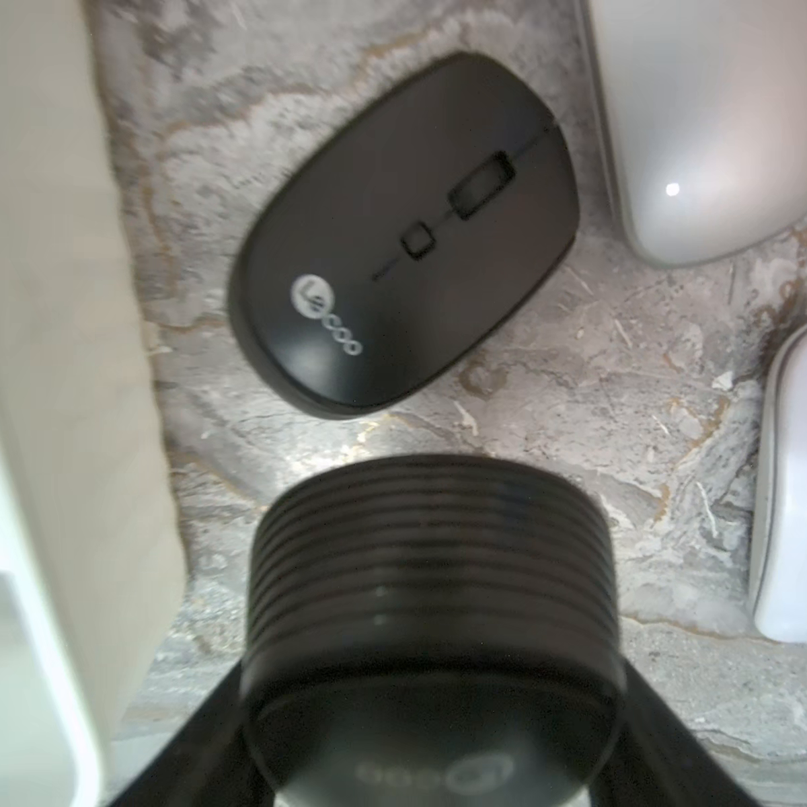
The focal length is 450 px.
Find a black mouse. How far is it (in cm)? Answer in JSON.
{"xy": [417, 228], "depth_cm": 10.5}
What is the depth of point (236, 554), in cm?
16.7
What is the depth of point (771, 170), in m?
0.107
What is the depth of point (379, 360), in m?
0.112
